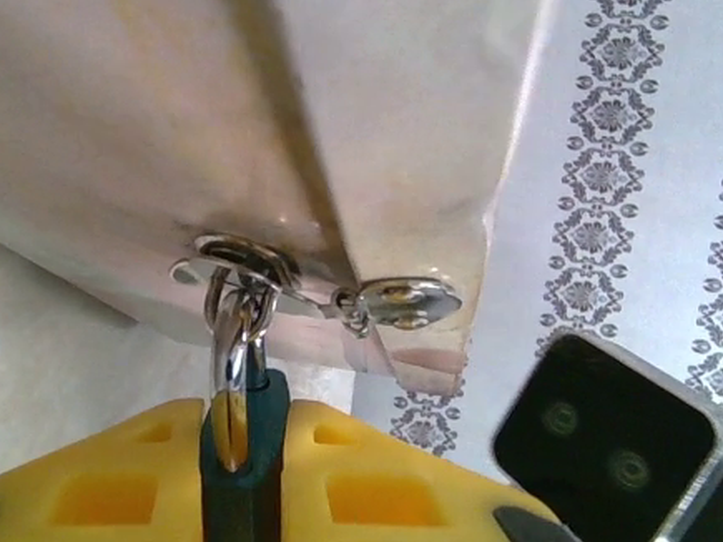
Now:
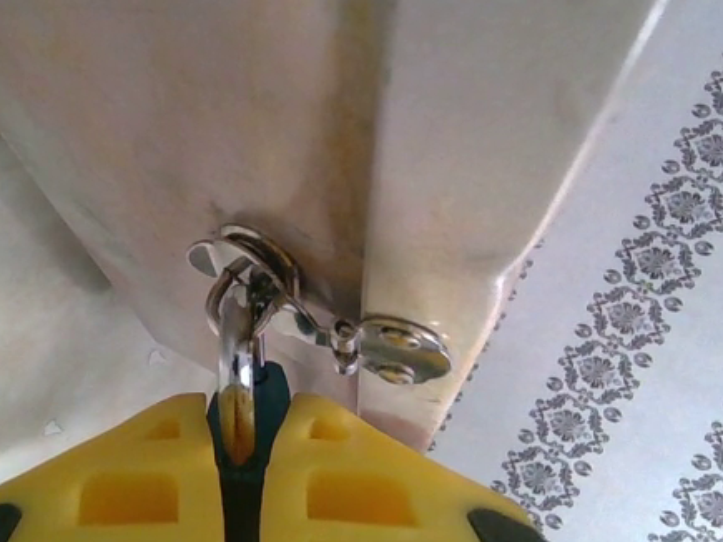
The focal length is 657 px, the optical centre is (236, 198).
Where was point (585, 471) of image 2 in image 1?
[612, 332]
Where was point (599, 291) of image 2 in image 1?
[567, 161]
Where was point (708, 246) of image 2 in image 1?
[653, 83]
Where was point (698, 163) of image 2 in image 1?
[617, 8]
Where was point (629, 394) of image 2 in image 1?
[627, 247]
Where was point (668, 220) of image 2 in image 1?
[608, 71]
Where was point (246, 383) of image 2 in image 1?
moved
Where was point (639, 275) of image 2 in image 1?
[598, 133]
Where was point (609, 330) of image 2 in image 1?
[589, 194]
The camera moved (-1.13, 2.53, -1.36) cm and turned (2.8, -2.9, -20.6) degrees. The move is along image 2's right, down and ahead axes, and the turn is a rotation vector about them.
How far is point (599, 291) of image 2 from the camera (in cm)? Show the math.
Same point in image 1: (567, 161)
Lens distortion: small
Corrected for the turn = (567, 161) rotated by (-2.8, 2.9, 20.6) degrees = (596, 320)
Disparity in y = 320 − 291 = 29 px
Pixels from centre = 320 − 198 = 122 px
Depth = (focal length × move down − pixels from centre × move ahead) / disparity = (657 × 2.53 − 122 × (-1.36)) / 29 = (1662.21 − (-165.92)) / 29 = 1828.13 / 29 = 63.0 cm
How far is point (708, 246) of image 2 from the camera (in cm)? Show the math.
Same point in image 1: (653, 83)
Lens distortion: too large to triangulate
Depth by eye ≈ 60.5 cm
